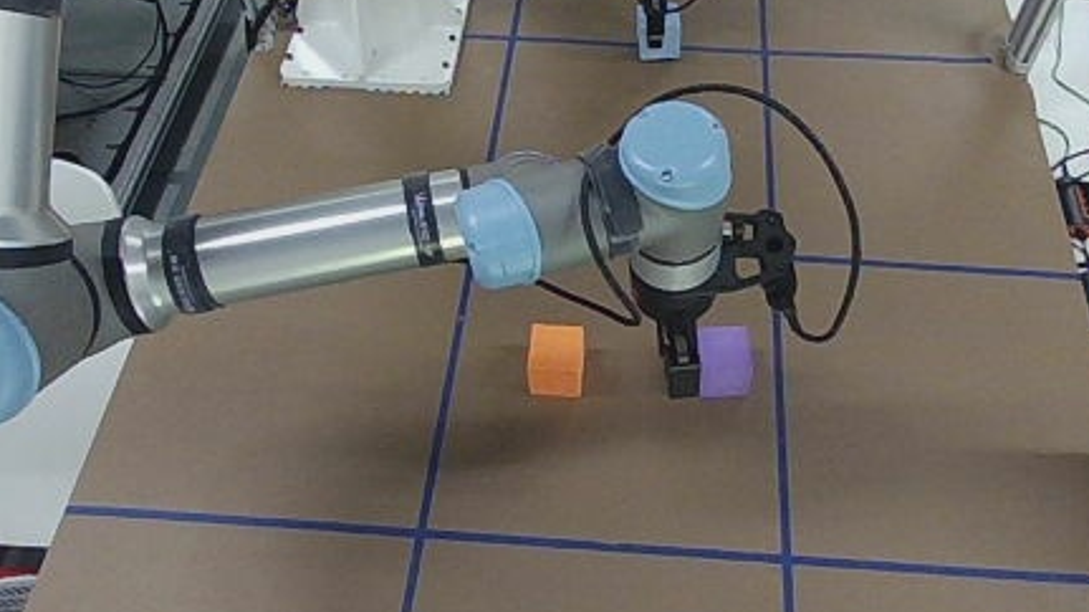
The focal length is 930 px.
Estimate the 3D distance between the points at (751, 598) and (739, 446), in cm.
17.2
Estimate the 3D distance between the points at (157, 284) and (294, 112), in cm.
70.9
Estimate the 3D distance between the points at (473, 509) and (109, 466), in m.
0.419
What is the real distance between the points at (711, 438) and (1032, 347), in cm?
42.2
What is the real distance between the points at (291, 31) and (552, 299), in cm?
64.5
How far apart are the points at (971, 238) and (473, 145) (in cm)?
70.1
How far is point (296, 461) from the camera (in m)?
1.061
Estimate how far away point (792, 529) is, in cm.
102.4
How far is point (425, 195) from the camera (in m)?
0.746
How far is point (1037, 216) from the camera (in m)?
1.267
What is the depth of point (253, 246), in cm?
73.0
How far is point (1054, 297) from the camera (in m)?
1.194
